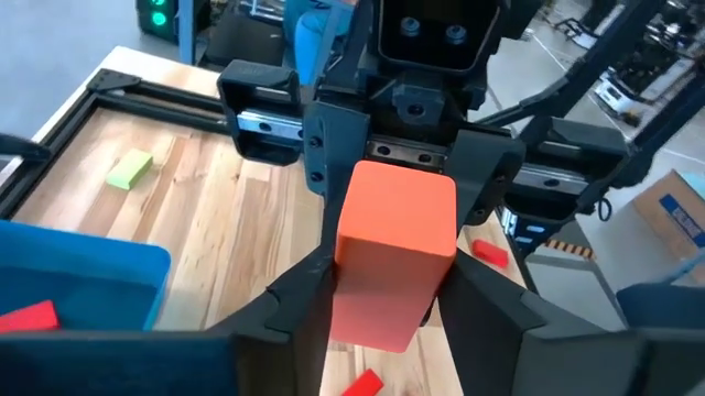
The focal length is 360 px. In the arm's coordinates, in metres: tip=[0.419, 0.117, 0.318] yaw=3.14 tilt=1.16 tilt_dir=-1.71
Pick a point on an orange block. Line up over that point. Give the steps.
Orange block: pixel (398, 238)
Where the gripper would land: (387, 263)
Offset right in the image ≈ -0.006 m, ignoring height (the point only appears right of the landing spot because of the viewpoint)
Offset up in the image ≈ -0.008 m, ignoring height (the point only appears above the landing spot because of the viewpoint)
Image right, in the arm's axes = (cos(yaw), sin(yaw)) = (cos(3.14), sin(3.14)) = (-1.000, 0.002)
Image up, in the arm's axes = (-sin(yaw), cos(yaw)) = (-0.002, -1.000)
Move = offset right × image right + offset up × image up = -0.006 × (-1.000, 0.002) + (-0.008) × (-0.002, -1.000) = (0.006, 0.008) m
New position = tip + move = (0.419, 0.117) + (0.006, 0.008) = (0.425, 0.125) m
Distance to move = √(0.006² + 0.008²) = 0.010 m
Already lined up (within 0.02 m)? 0.010 < 0.02, so yes
